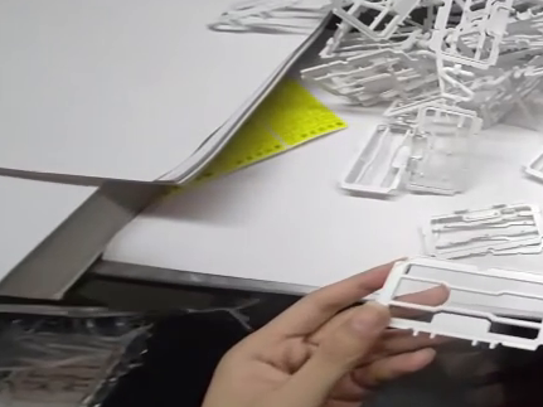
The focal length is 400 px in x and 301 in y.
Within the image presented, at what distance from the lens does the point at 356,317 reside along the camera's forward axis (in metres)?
0.210

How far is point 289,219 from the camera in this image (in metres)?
0.364

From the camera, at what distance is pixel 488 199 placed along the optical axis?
0.975 ft

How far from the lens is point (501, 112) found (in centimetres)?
32.7

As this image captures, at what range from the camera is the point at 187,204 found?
40.8 centimetres

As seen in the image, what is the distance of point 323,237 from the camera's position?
344mm

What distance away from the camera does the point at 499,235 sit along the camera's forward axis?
282mm

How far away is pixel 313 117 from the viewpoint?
410 millimetres

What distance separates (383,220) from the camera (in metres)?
0.328
